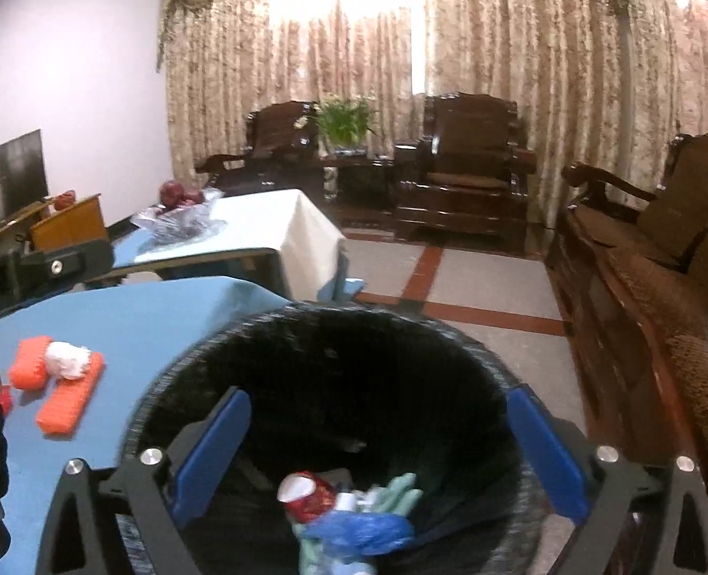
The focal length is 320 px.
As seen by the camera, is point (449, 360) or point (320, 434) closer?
point (449, 360)

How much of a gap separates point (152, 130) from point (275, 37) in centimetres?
191.1

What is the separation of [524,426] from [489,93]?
264.0 centimetres

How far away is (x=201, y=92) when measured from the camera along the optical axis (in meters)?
2.857

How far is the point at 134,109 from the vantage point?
2689 millimetres

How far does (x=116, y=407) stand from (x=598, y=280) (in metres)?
1.200

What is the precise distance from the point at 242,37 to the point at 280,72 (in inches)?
28.70

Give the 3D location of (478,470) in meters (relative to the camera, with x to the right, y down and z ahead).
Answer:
(0.104, 0.158, 0.229)

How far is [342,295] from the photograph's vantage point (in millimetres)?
1286

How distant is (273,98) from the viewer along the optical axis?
8.602 feet

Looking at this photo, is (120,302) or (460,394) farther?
(120,302)

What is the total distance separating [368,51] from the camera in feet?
7.035

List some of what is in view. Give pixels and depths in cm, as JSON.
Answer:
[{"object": "bin", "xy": [211, 358], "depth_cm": 30.2}]

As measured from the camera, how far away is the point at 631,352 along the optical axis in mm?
544

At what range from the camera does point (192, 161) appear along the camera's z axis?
10.938 ft

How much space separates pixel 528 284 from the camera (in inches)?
56.05

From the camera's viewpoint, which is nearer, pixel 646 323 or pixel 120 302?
pixel 120 302

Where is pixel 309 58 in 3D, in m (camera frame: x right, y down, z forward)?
(-0.436, -2.037, 2.311)
